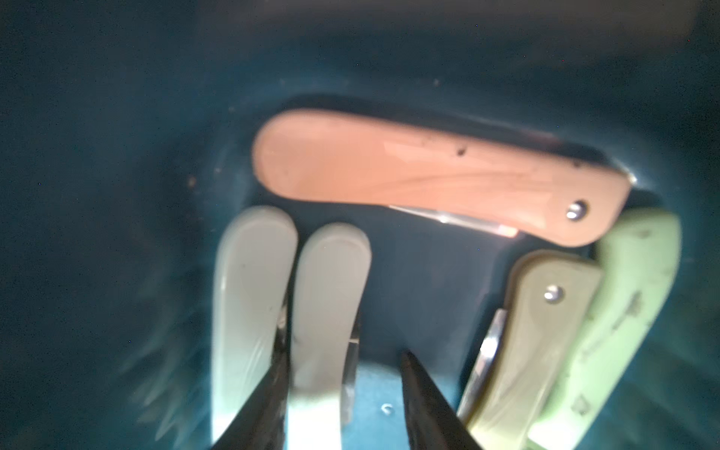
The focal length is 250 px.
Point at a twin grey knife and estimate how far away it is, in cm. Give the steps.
Location: (253, 292)
Opposite edges: (212, 316), (275, 331)
Size in pixels = √((275 − 212)² + (331 − 316)²) = 65 px
True size ≈ 2.1 cm
Depth = focal length × true size / size in pixels = 250 × 2.1 / 65 = 8.1 cm
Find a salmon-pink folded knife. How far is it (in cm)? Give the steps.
Location: (429, 176)
Opposite edges: (253, 145), (620, 208)
Size in pixels = √((620 − 253)² + (208 − 145)²) = 372 px
True size ≈ 9.9 cm
Depth = focal length × true size / size in pixels = 250 × 9.9 / 372 = 6.7 cm
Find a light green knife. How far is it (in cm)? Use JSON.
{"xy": [623, 311], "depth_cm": 7.5}
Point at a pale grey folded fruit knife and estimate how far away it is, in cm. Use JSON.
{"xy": [331, 280], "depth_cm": 7.7}
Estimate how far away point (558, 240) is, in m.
0.07
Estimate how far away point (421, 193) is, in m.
0.07
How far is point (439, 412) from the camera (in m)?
0.07
